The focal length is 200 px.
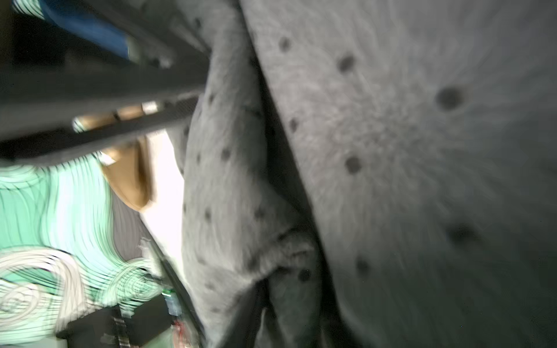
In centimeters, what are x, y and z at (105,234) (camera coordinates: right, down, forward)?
(-45.0, 14.8, 50.0)

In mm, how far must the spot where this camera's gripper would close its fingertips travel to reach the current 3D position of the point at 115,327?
353

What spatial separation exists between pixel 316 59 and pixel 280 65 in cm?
1.5

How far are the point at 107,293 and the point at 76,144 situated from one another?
2.129ft

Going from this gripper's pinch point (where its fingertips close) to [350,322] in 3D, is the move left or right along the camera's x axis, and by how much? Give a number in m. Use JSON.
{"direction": "right", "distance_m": 0.025}

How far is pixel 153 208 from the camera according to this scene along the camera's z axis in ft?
1.165

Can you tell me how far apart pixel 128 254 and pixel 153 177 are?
38.3 cm

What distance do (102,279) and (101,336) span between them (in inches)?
12.47

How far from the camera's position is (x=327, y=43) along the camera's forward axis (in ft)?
0.189

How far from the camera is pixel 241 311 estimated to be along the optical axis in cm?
7.2

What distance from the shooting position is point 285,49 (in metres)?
0.068

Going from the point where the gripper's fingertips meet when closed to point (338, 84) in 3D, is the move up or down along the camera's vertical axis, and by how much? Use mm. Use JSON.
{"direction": "up", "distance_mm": 75}

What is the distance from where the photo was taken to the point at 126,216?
511 millimetres

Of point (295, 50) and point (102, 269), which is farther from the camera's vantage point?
point (102, 269)

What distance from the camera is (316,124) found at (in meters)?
0.066

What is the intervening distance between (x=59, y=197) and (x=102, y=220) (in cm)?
9.4

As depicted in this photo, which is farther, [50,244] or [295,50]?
[50,244]

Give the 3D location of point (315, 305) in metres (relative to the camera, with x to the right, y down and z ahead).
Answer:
(0.013, 0.048, 0.076)

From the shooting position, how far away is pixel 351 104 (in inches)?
2.25

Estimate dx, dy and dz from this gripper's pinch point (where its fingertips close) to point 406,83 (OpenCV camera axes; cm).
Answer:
(3.2, -7.2, -4.4)

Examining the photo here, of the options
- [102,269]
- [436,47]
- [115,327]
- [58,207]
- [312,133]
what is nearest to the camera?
[436,47]

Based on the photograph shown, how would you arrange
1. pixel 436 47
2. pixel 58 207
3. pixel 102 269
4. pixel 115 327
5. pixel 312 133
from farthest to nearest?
pixel 102 269, pixel 58 207, pixel 115 327, pixel 312 133, pixel 436 47

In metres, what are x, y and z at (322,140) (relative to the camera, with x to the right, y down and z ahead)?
(0.014, -0.010, 0.066)

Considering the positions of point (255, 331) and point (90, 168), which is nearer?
point (255, 331)

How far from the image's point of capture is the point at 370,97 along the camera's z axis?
5.5cm

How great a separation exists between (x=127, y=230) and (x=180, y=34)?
60.8cm

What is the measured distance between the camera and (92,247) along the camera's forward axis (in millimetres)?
491
